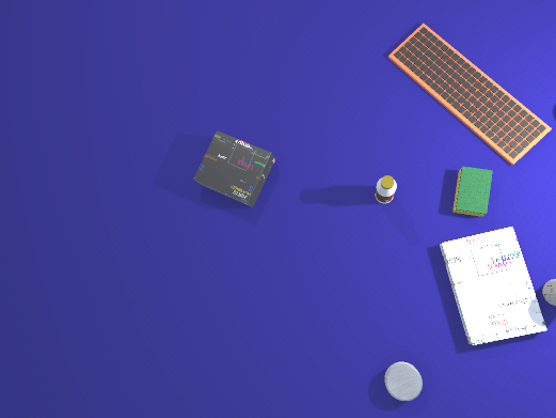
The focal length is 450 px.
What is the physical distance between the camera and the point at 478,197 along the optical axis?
1095 millimetres

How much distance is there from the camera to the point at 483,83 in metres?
1.174

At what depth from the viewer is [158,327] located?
121.1 centimetres

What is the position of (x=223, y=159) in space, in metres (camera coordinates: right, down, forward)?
(-0.146, -0.131, 1.207)

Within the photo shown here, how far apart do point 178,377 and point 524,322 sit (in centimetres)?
86.1

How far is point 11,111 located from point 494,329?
1.521 m

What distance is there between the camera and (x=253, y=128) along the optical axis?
1277 mm

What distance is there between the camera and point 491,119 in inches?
45.24

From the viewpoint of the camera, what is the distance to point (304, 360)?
1127 millimetres

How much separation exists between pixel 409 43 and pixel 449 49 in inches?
4.20

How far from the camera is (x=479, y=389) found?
1.045 m

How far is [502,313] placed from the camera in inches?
40.92

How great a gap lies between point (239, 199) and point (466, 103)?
0.638 metres

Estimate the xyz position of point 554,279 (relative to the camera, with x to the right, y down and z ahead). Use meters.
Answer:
(0.643, 0.164, 1.042)

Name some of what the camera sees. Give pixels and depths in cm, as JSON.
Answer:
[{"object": "sponge", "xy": [473, 191], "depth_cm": 110.0}, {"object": "box", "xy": [235, 168], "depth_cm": 119.6}, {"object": "keyboard", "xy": [470, 94], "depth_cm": 117.1}]
